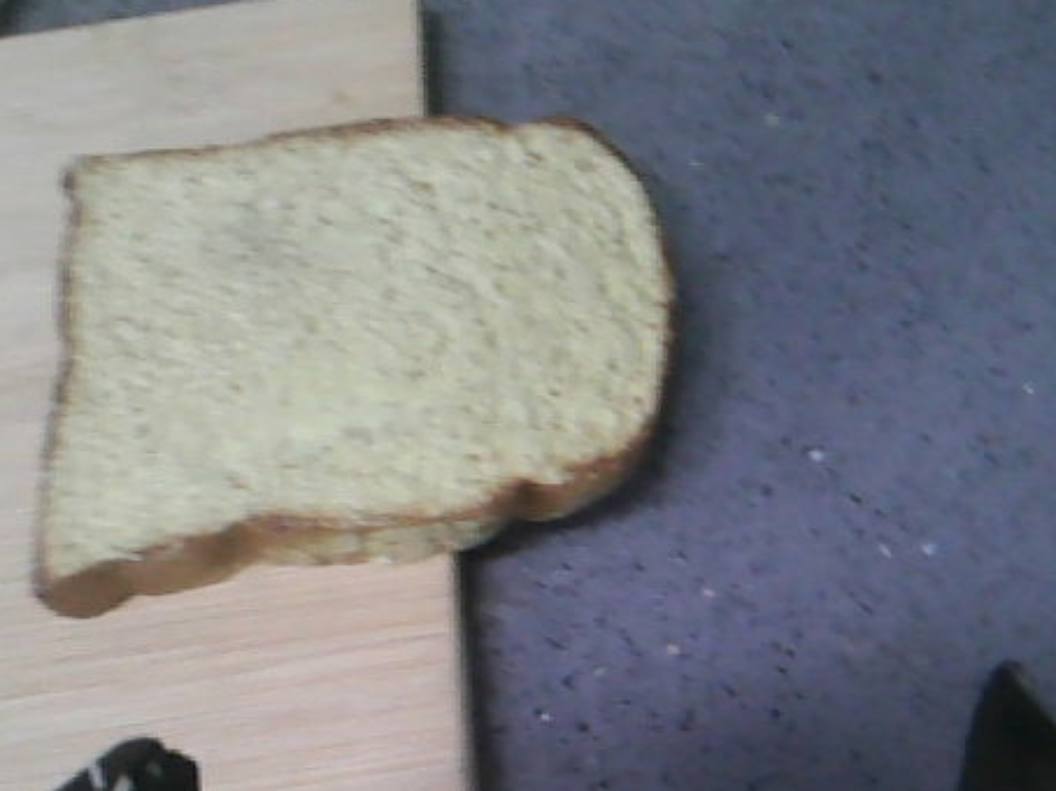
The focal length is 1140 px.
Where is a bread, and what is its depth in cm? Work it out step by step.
Location: (373, 340)
Endpoints: (58, 389), (667, 315)
Span in the image = √((667 - 58)² + (389 - 315)²) = 613 px
True span ≈ 13.8 cm
Depth = focal length × true span / span in the image = 1140 × 13.8 / 613 = 25.7 cm
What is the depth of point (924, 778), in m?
0.240
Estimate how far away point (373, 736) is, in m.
0.240
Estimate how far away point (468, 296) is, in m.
0.261
